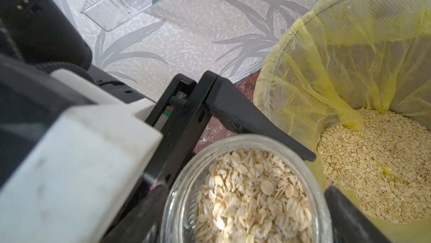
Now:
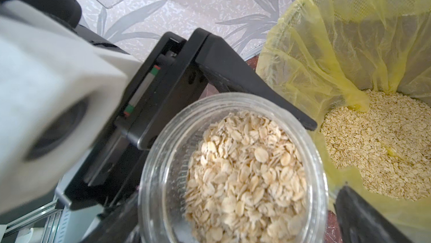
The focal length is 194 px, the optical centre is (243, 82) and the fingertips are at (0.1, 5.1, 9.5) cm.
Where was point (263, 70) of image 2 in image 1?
[261, 96]
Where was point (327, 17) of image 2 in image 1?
[320, 43]
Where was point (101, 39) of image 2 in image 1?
[108, 75]
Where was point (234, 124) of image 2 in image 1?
[239, 158]
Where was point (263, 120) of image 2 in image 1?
[267, 153]
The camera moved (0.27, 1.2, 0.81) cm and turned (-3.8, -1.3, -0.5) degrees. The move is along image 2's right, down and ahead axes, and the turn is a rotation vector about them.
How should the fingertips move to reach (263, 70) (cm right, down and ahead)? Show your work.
Same point in image 1: (261, 96)
Lens distortion: small, but non-square pixels can throw off triangulation
Depth by eye ≈ 20.6 cm
Right of the camera = (x - centre x) × depth / focal length = (263 - 243) × 20.6 / 194 = 2.1 cm
Down from the camera = (y - centre y) × depth / focal length = (70 - 82) × 20.6 / 194 = -1.3 cm
From the fingertips = (right, down, depth) - fingertips = (2.1, -1.3, 20.6) - (0.1, 5.1, 9.5) = (2.0, -6.4, 11.1) cm
Between the fingers? no
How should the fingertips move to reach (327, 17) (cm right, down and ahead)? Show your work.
Same point in image 1: (320, 43)
Lens distortion: small, but non-square pixels can throw off triangulation
Depth by eye ≈ 25.0 cm
Right of the camera ≈ 10.8 cm
Down from the camera ≈ -7.8 cm
From the fingertips = (right, down, depth) - fingertips = (10.8, -7.8, 25.0) - (0.1, 5.1, 9.5) = (10.7, -12.9, 15.5) cm
Between the fingers? no
